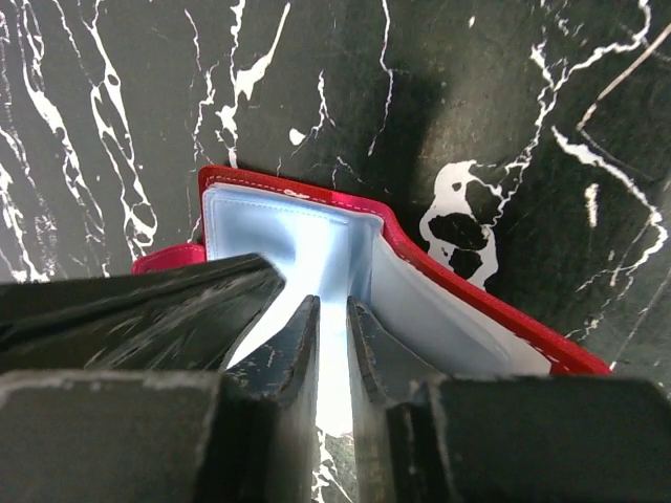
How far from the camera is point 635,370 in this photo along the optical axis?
0.370 ft

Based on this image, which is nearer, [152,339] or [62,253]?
[152,339]

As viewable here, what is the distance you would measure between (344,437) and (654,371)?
12.8 cm

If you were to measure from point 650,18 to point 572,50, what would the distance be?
0.014 m

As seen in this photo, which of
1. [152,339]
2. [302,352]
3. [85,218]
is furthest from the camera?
[85,218]

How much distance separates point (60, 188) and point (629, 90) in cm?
26.9

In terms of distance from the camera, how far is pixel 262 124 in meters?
0.145

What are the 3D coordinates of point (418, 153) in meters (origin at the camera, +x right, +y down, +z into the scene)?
(0.023, -0.030, 0.120)

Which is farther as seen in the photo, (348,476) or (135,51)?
(348,476)

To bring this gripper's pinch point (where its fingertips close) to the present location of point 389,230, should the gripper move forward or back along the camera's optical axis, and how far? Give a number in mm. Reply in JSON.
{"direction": "back", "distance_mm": 23}

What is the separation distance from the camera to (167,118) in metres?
0.168

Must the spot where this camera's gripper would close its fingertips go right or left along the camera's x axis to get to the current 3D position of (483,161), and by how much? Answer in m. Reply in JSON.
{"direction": "right", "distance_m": 0.041}

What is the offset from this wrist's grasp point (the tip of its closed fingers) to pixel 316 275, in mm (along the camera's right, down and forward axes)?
(-7, -12, 4)

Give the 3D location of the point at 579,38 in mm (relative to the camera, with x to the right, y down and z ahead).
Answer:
(54, -49, 91)

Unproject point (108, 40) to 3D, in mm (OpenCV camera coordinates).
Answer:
(-95, -89, 167)

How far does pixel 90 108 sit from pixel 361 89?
14.4cm

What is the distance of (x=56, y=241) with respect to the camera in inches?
10.44

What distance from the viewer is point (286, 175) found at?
14.8cm

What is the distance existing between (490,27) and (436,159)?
0.035 metres

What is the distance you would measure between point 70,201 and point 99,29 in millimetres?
107

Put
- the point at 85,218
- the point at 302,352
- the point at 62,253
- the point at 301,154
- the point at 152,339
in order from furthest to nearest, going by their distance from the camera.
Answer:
the point at 62,253
the point at 85,218
the point at 301,154
the point at 152,339
the point at 302,352

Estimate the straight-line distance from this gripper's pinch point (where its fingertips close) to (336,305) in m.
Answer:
0.006

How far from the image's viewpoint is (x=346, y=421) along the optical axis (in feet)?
0.605

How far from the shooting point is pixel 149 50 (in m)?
0.158

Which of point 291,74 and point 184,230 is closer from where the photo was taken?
point 291,74

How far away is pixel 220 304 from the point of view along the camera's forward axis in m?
0.128

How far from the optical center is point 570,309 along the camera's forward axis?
0.115 meters
